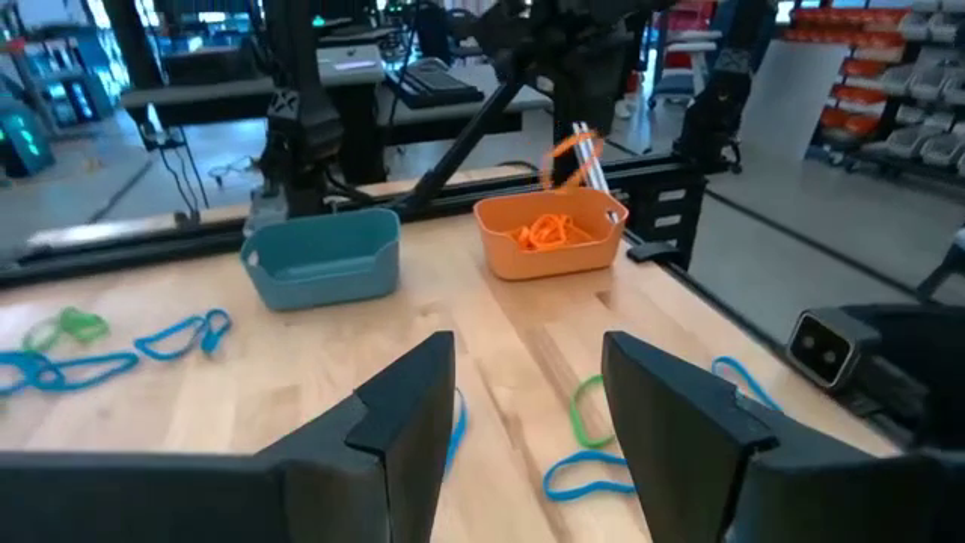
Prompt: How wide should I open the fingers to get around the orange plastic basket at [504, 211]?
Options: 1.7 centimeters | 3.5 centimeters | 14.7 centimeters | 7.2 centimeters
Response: 14.7 centimeters

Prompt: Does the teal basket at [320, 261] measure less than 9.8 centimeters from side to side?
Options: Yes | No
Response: No

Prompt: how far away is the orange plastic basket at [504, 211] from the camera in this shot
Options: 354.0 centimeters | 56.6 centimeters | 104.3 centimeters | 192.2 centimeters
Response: 56.6 centimeters

